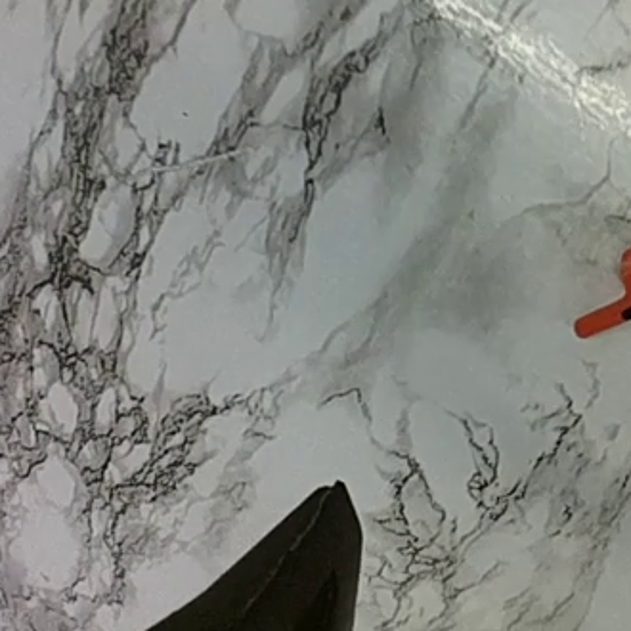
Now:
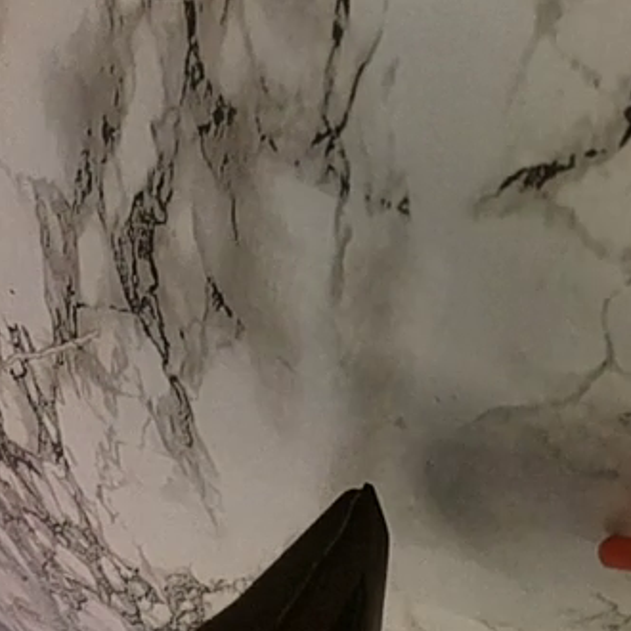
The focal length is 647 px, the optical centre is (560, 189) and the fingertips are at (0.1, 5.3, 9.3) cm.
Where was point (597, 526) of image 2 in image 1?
[576, 307]
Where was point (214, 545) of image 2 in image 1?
[254, 349]
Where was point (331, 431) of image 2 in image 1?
[419, 220]
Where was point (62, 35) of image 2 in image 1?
out of view
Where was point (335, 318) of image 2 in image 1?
[456, 138]
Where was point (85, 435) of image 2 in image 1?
[181, 240]
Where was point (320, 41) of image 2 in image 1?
out of view
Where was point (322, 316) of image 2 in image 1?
[448, 137]
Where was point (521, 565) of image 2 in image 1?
[515, 346]
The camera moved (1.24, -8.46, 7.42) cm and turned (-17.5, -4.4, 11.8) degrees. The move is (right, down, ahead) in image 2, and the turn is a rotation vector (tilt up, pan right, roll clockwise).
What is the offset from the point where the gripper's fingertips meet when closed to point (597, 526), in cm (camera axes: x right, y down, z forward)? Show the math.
Same point in image 1: (576, 307)
Lens distortion: large, but it has little effect on this depth
With the camera's turn undone = (576, 307) rotated by (17.5, 4.4, -11.8) degrees = (629, 98)
Shift in y = 98 - 526 = -428 px
Pixels from centre = 98 - 189 = -91 px
Depth = (focal length * move down - pixels from centre * move ahead) / shift = (647 * (-8.46) - (-91) * 7.42) / (-428) = (-5473.62 - (-675.22)) / (-428) = -4798.4 / (-428) = 11.2 cm
Right of the camera ~ 0.7 cm
Down from the camera ~ 6.4 cm
Offset = (right, down, depth) - fingertips = (0.7, 6.4, 11.2) - (0.1, 5.3, 9.3) = (0.6, 1.1, 1.9) cm
Would the fingertips close on that exact spot? no
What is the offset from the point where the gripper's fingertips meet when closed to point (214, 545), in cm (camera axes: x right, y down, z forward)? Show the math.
Same point in image 1: (254, 349)
Lens distortion: too large to triangulate
Depth by eye ~ 13.7 cm
Right of the camera ~ -9.2 cm
Down from the camera ~ 9.5 cm
Offset = (right, down, depth) - fingertips = (-9.2, 9.5, 13.7) - (0.1, 5.3, 9.3) = (-9.3, 4.2, 4.4) cm
Would the fingertips close on that exact spot? no
